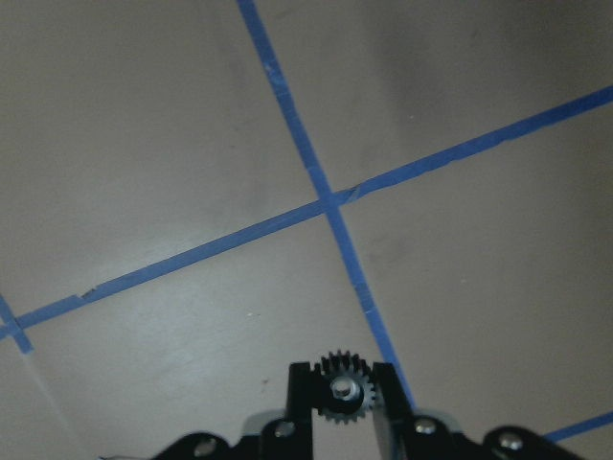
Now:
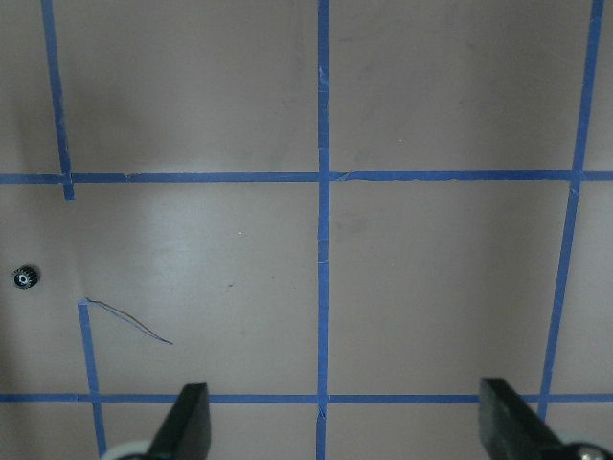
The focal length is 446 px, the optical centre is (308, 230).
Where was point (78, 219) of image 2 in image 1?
[49, 371]
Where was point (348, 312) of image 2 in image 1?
[426, 361]
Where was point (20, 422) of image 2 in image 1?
out of view
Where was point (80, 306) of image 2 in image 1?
out of view
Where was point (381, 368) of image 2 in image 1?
[496, 413]
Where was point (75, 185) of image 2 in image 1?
[26, 331]
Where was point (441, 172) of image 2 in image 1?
[483, 137]
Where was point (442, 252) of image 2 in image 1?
[523, 241]
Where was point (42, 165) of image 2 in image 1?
out of view
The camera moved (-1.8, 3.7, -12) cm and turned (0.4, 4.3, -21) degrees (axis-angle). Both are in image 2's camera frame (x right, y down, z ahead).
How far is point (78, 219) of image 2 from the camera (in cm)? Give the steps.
In image 1: (49, 371)
Lens distortion: small
With the camera's turn undone = (49, 371) rotated by (-0.4, -4.3, 21) degrees = (-34, 268)
Shift in x = -34 − 78 = -112 px
Pixels from centre = -34 − 308 = -342 px
Depth = (focal length × move right − pixels from centre × move ahead) ÷ shift = (446 × (-1.8) − (-342) × (-12)) ÷ (-112) = (-802.8 − 4104) ÷ (-112) = -4906.8 ÷ (-112) = 43.8 cm
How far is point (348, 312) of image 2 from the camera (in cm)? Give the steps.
In image 1: (426, 361)
Lens distortion: small
With the camera's turn undone = (426, 361) rotated by (-0.4, -4.3, 21) degrees = (337, 390)
Shift in y = 390 − 312 = 78 px
Pixels from centre = 390 − 230 = 160 px
Depth = (focal length × move down − pixels from centre × move ahead) ÷ shift = (446 × 3.7 − 160 × (-12)) ÷ 78 = (1650.2 − (-1920)) ÷ 78 = 3570.2 ÷ 78 = 45.8 cm
